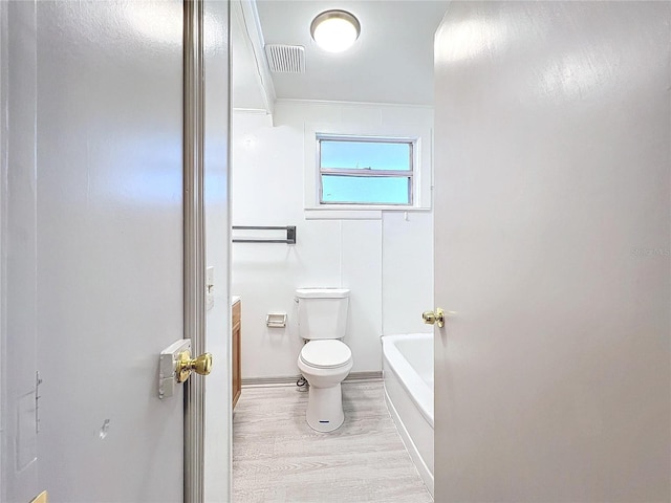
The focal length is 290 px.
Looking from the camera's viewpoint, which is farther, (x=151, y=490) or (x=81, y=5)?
(x=151, y=490)

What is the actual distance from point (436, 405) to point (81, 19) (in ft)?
4.42

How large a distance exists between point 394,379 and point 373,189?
5.02 feet

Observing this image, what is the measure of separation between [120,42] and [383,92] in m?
2.12

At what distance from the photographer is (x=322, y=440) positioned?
67.4 inches

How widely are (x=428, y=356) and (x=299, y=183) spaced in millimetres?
1764

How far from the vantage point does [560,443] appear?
560mm

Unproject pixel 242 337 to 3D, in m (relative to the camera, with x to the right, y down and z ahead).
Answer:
(-0.75, 0.70, 2.31)

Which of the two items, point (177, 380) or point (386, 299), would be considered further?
point (386, 299)

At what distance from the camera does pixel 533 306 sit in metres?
0.63

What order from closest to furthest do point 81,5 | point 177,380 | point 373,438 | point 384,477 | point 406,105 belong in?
point 81,5 → point 177,380 → point 384,477 → point 373,438 → point 406,105

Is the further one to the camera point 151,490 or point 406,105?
point 406,105

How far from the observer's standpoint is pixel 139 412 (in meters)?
0.51

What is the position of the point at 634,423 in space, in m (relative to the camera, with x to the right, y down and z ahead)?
(0.46, 0.26, 0.44)

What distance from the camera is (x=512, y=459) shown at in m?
0.68

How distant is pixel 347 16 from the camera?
4.82 ft

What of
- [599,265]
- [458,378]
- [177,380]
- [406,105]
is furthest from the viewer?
[406,105]

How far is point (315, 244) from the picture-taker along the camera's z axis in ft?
7.79

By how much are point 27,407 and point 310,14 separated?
6.01 ft

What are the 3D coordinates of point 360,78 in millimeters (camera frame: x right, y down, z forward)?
(175, -1235, 2039)

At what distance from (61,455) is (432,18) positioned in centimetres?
205

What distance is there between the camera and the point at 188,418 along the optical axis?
697 mm

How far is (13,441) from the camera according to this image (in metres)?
0.26
